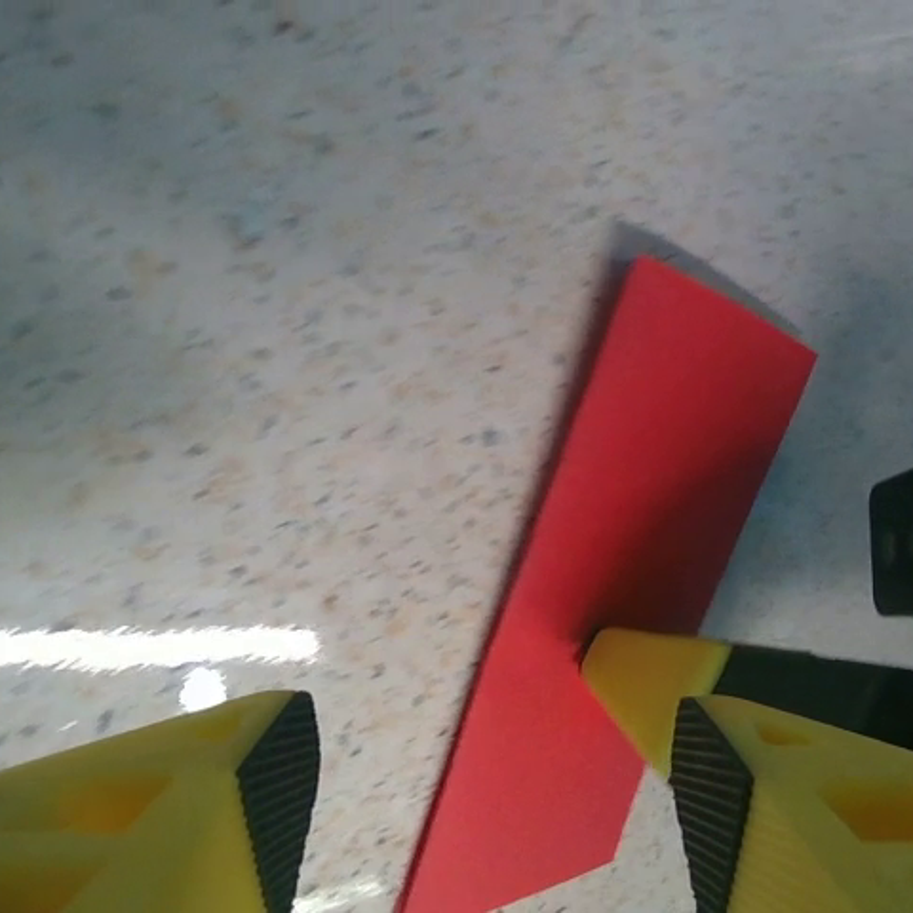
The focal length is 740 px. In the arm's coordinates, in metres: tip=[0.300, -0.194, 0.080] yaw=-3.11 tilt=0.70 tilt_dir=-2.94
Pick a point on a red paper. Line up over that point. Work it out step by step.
Red paper: pixel (695, 388)
Going straight down, the gripper lands at: (263, 530)
Gap right in the picture ~ 0.126 m
Gap up in the picture ~ 0.008 m
Picture right, in the arm's axes = (cos(yaw), sin(yaw)) = (cos(-3.11), sin(-3.11)) = (-1.000, -0.032)
Picture up, in the arm's axes = (-sin(yaw), cos(yaw)) = (0.032, -1.000)
Move = gap right * picture right + gap up * picture up = 0.126 * (-1.000, -0.032) + 0.008 * (0.032, -1.000) = (-0.126, -0.012) m
Target = tip + move = (0.300, -0.194) + (-0.126, -0.012) = (0.174, -0.206) m
Length of the move = sqrt((-0.126)**2 + (-0.012)**2) = 0.127 m
Lined up to begin with (within 0.02 m)? 0.127 >= 0.02, so no
